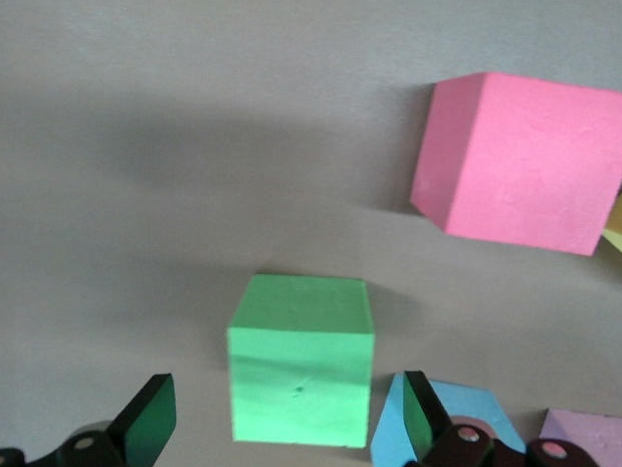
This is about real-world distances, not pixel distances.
dist pixel column 263, row 417 to pixel column 393, row 342	8.8 centimeters
true distance pixel column 540, row 371 to pixel column 270, row 206	18.5 centimeters
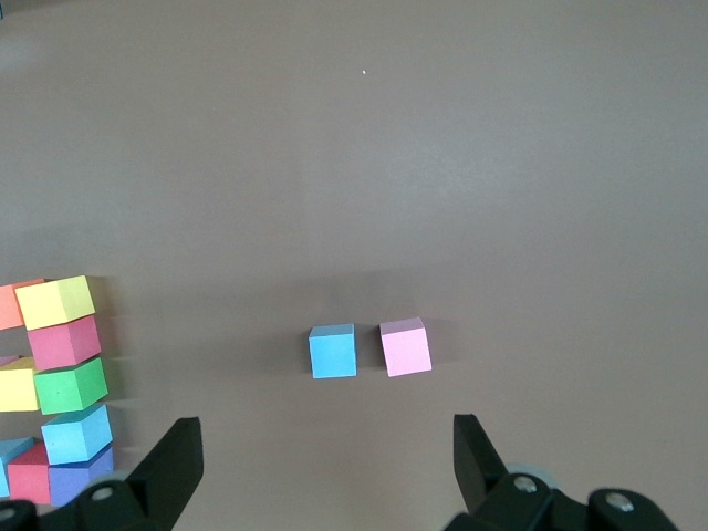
dist pixel column 623, row 323 to pixel column 202, row 105	68.8 centimeters
true distance pixel column 205, row 153 to pixel column 230, row 370	32.7 centimeters
